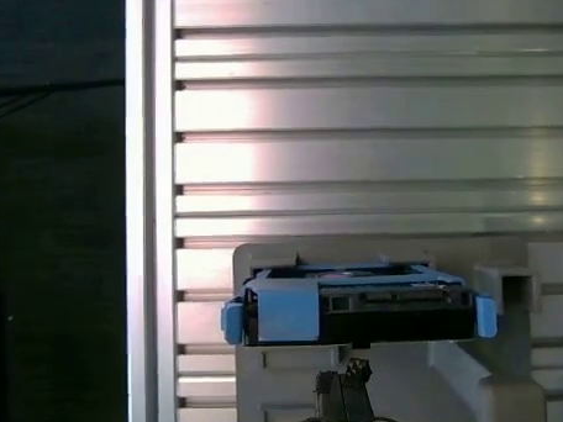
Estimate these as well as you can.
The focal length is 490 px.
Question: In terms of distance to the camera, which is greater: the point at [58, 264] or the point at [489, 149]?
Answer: the point at [58, 264]

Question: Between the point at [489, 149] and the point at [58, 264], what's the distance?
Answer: 43.4 inches

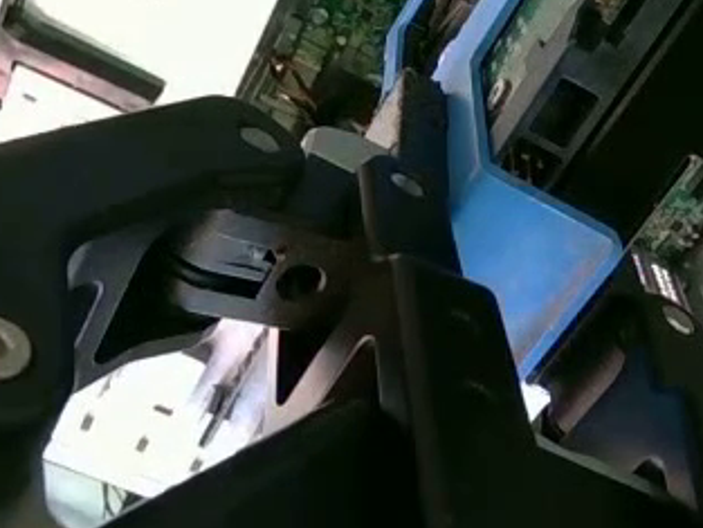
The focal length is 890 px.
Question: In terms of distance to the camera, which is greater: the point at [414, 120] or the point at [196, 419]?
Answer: the point at [196, 419]

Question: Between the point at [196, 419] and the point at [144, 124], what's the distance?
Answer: 20.3 inches

